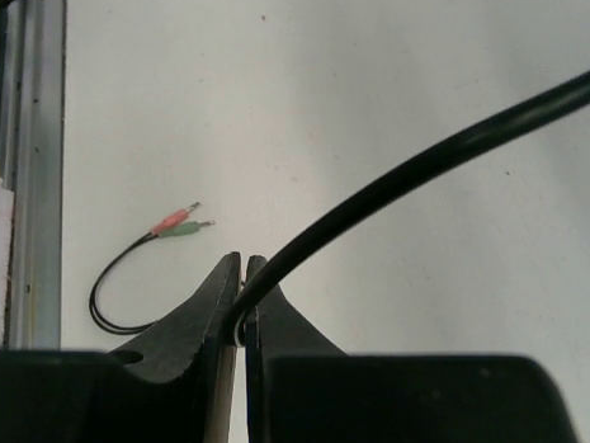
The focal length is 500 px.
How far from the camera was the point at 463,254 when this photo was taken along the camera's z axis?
0.417 meters

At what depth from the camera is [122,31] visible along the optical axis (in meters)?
0.507

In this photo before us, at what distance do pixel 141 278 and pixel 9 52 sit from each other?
0.295 meters

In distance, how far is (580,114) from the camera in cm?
48.4

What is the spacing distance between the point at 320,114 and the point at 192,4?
19.8 cm

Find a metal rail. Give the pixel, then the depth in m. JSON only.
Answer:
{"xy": [38, 128], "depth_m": 0.455}

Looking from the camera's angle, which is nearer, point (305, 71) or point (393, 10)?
point (305, 71)

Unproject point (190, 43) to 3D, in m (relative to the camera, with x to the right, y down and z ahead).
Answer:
(-0.107, -0.183, 0.503)

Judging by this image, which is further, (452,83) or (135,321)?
(452,83)

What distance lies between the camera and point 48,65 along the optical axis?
49.2 cm

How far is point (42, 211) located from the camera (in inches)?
16.43

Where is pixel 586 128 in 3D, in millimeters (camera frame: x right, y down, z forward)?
(273, -87, 477)

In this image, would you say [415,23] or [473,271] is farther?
[415,23]

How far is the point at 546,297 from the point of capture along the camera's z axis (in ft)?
1.327

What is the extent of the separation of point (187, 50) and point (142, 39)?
0.049 m

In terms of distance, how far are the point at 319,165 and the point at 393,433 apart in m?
0.421

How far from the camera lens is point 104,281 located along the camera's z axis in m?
0.392

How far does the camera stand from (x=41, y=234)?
40.8 cm
